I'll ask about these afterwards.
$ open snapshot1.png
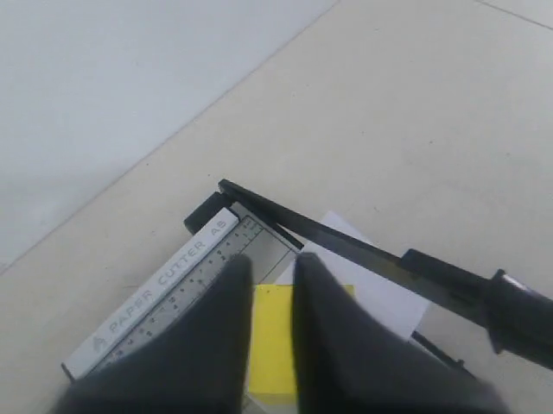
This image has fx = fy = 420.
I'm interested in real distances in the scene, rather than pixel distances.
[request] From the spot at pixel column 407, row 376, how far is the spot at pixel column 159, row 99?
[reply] Roughly 40.3 cm.
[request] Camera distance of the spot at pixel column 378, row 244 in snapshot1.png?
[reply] Roughly 36.0 cm.
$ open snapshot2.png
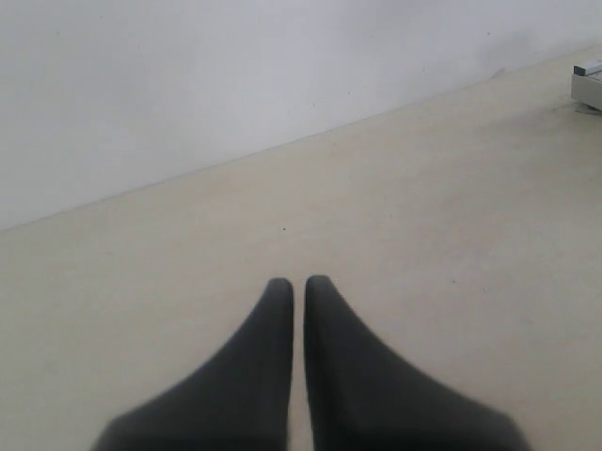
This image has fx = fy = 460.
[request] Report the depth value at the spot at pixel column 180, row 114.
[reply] Roughly 63.7 cm.
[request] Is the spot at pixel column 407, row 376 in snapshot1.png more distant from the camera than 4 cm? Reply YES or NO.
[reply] YES.
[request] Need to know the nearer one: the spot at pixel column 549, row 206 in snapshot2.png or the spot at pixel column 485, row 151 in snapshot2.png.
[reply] The spot at pixel column 549, row 206 in snapshot2.png.
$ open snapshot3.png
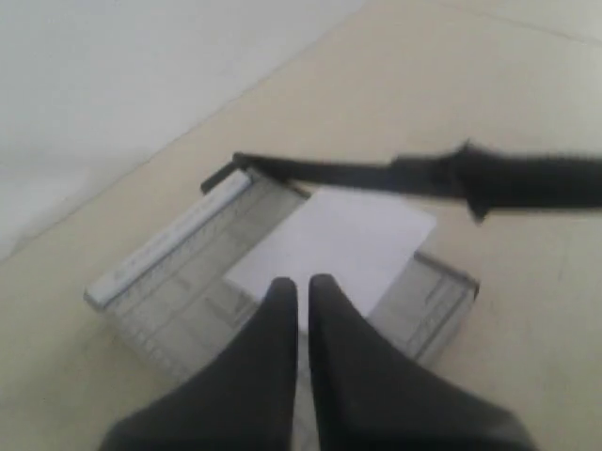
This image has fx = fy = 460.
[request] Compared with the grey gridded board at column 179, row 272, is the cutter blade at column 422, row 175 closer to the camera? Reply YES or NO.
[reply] YES.
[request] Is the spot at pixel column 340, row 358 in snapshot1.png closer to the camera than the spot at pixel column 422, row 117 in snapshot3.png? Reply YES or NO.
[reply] YES.
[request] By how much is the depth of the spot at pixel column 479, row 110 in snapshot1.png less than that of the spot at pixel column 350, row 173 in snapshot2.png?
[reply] 12.8 cm.
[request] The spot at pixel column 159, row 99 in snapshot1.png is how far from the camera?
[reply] Roughly 42.2 cm.
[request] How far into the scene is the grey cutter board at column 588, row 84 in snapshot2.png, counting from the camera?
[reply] Roughly 52.6 cm.
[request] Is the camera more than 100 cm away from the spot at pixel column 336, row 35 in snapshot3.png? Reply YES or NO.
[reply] NO.
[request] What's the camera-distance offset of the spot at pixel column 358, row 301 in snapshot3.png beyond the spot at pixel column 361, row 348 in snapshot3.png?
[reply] Roughly 24.1 cm.
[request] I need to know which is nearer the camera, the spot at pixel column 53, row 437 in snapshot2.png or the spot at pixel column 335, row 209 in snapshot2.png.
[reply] The spot at pixel column 53, row 437 in snapshot2.png.
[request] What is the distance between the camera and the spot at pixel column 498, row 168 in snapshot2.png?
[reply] Roughly 48.6 cm.
